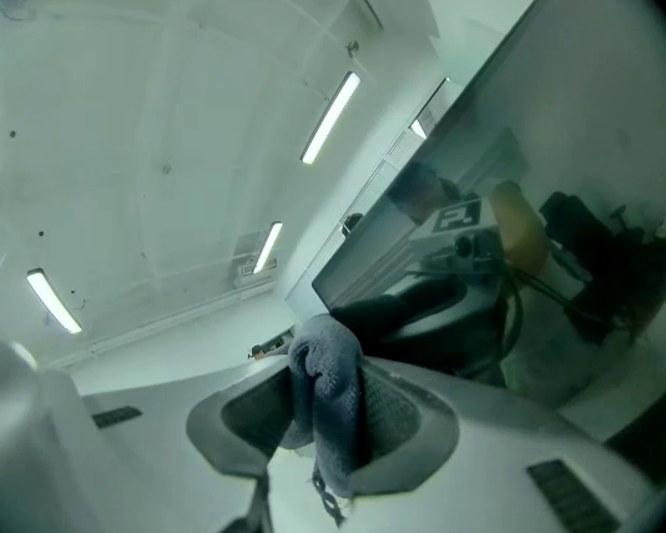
Between point (x=322, y=200) and point (x=372, y=136), the one more in the foreground is point (x=372, y=136).
As far as I can tell, point (x=287, y=315) is 4.32 meters from the camera.
The camera sees point (x=255, y=120) at a depth of 1.94 meters.
